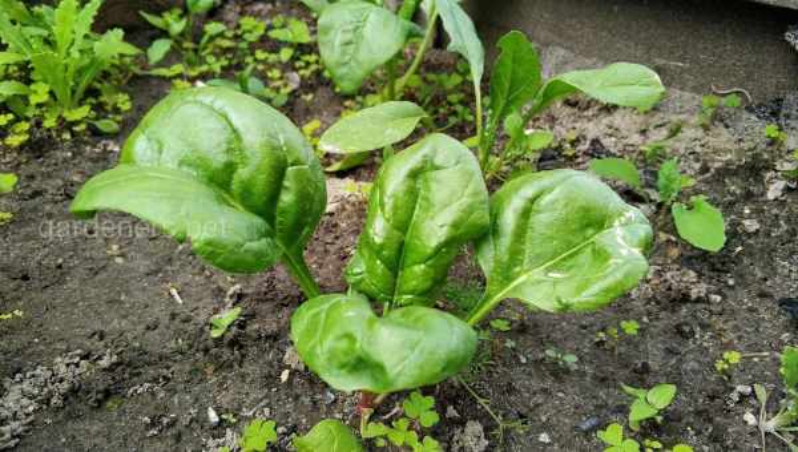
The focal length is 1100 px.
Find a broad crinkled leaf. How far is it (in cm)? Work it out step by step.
Location: (218, 180)
Endpoints: (120, 158), (325, 201)
Apparent size = √((325 - 120)² + (201 - 158)²) = 209 px
Physical size ≈ 7.9 cm
Depth = focal length × physical size / apparent size = 1100 × 7.9 / 209 = 41.6 cm
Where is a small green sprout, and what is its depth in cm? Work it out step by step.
Location: (648, 403)
Endpoints: (629, 416), (674, 386)
Apparent size = √((674 - 629)² + (416 - 386)²) = 54 px
Physical size ≈ 2.2 cm
Depth = focal length × physical size / apparent size = 1100 × 2.2 / 54 = 44.8 cm
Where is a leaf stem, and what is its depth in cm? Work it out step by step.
Location: (419, 52)
Endpoints: (399, 95), (436, 11)
Apparent size = √((436 - 399)² + (95 - 11)²) = 92 px
Physical size ≈ 5.1 cm
Depth = focal length × physical size / apparent size = 1100 × 5.1 / 92 = 61.0 cm
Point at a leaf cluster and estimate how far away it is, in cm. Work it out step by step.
Location: (399, 242)
Endpoints: (92, 178), (631, 286)
Apparent size = √((631 - 92)² + (286 - 178)²) = 550 px
Physical size ≈ 20.8 cm
Depth = focal length × physical size / apparent size = 1100 × 20.8 / 550 = 41.6 cm
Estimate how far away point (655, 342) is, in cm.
49.1
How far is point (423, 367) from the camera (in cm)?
36.7
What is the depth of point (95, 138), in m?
0.60
